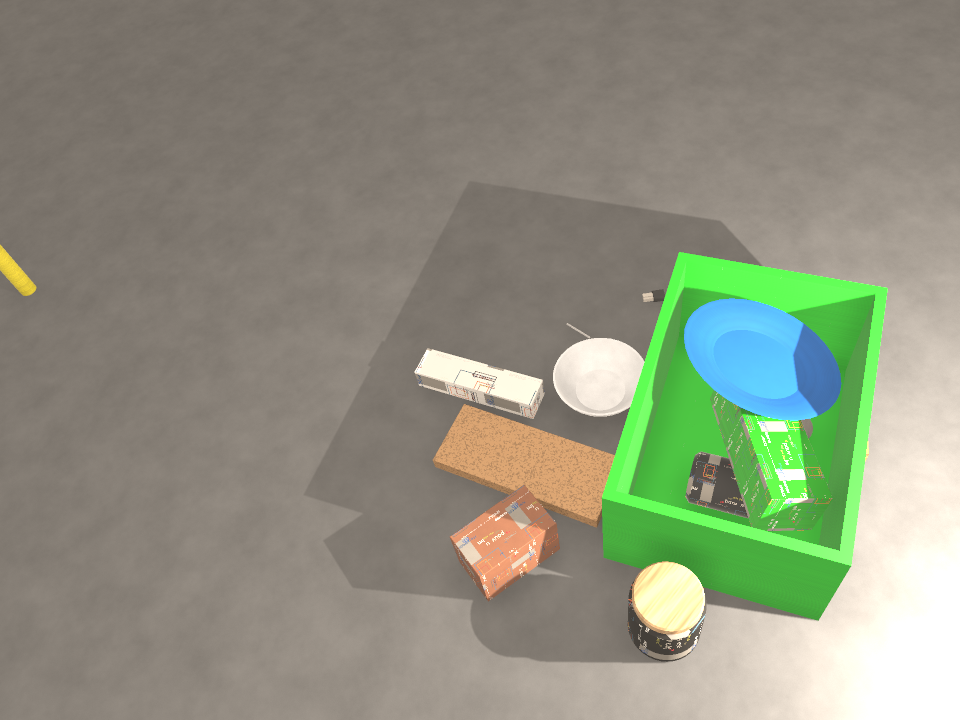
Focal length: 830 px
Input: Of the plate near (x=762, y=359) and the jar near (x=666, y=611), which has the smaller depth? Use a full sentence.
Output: For the plate near (x=762, y=359) versus the jar near (x=666, y=611), closer to the camera is the jar.
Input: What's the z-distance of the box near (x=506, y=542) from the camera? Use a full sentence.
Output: Relative to the camera, the box near (x=506, y=542) sits at a depth of 100 centimetres.
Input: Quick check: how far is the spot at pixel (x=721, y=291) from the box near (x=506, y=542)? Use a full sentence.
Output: As the crow flies, the spot at pixel (x=721, y=291) to the box near (x=506, y=542) is 45 centimetres.
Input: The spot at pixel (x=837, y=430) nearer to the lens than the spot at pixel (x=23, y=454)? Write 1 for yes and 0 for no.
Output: 1
